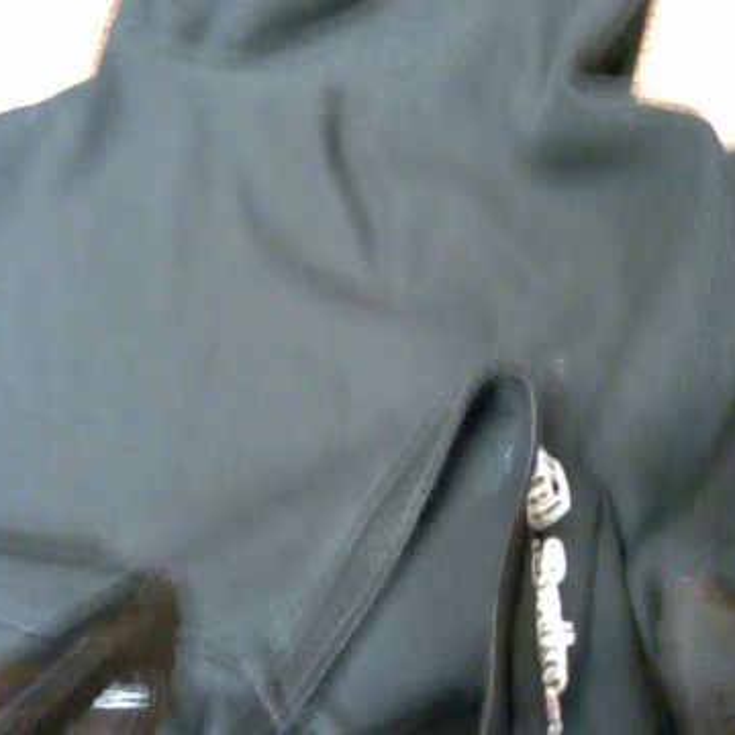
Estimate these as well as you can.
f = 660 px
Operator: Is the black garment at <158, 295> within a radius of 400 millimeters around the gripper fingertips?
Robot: yes
